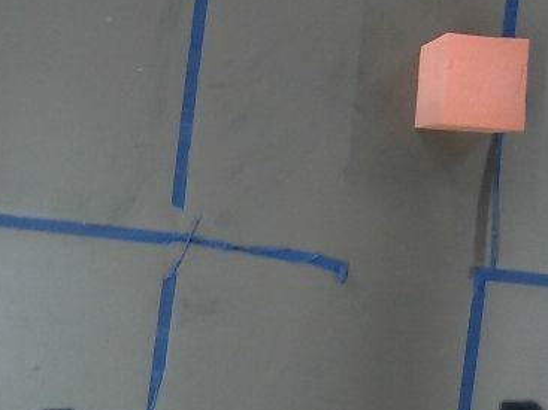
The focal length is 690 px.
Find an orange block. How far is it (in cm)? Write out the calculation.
Position in the image: (472, 76)
Opposite edges: (419, 80), (526, 86)
Size in pixels = √((526 - 419)² + (86 - 80)²) = 107 px
Physical size ≈ 7.5 cm
Depth = focal length · physical size / size in pixels = 690 · 7.5 / 107 = 48.4 cm
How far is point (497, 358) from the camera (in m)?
0.534
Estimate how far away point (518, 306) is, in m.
0.533
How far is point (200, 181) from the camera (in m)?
0.528
